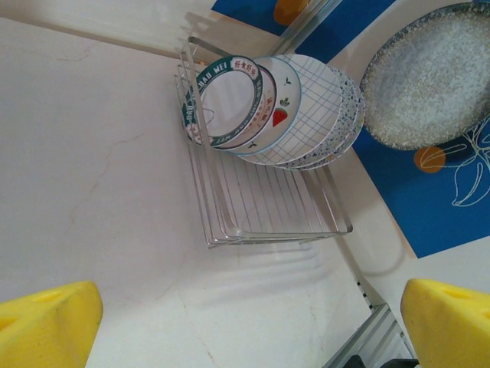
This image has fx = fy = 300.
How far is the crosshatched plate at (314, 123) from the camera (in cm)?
61.1
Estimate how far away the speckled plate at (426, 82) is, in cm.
54.3
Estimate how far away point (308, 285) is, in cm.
60.5
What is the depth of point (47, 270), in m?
0.344
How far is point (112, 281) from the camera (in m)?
0.382
